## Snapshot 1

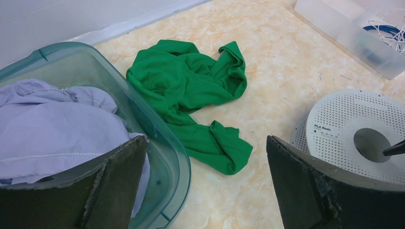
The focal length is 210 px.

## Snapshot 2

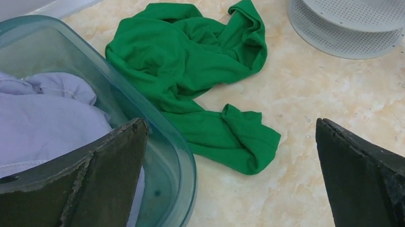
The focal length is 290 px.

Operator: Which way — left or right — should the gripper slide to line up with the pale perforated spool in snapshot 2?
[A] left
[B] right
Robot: B
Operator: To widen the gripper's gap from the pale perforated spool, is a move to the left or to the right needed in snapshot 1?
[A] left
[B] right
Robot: A
